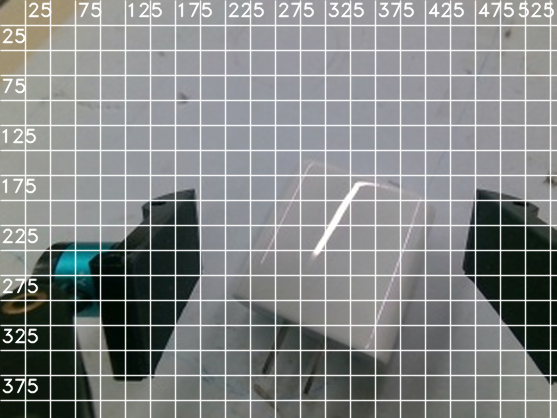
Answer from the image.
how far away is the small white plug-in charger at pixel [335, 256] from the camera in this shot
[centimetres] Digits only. 10.8
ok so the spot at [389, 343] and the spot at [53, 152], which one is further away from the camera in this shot spot at [53, 152]
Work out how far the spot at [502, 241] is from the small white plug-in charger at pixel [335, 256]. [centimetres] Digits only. 4.3
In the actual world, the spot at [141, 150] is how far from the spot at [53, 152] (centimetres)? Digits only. 4.2
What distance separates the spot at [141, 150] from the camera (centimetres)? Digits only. 16.7
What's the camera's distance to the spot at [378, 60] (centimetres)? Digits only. 16.9
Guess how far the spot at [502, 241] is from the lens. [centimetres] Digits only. 8.6
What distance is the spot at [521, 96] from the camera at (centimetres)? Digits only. 15.1
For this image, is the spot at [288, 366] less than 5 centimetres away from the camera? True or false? false
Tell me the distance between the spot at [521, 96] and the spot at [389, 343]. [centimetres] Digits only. 12.2
